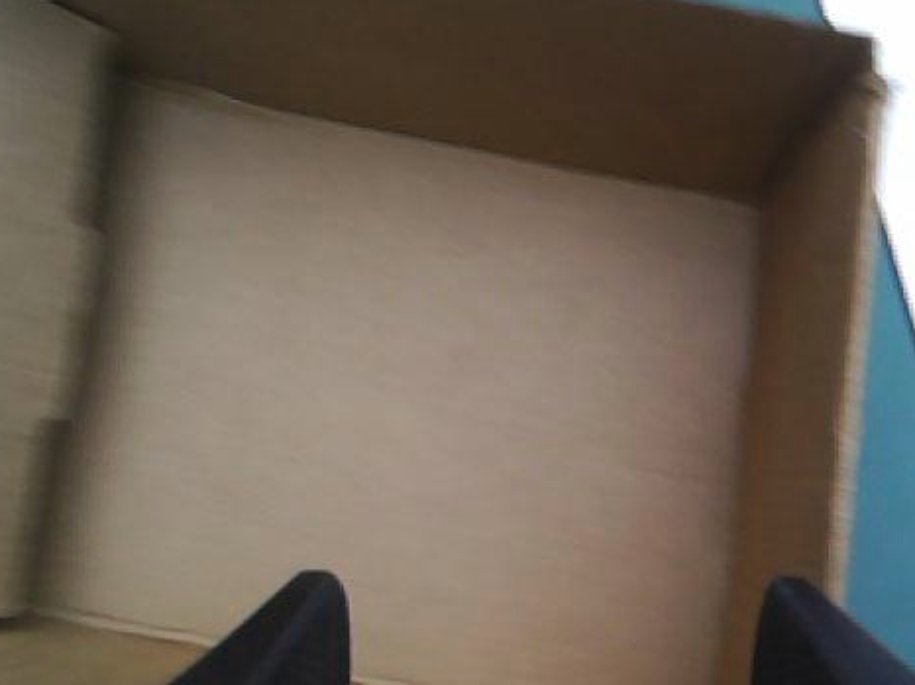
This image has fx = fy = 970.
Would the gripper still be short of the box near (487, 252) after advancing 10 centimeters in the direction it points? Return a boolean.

true

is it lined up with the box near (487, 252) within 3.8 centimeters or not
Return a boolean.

true

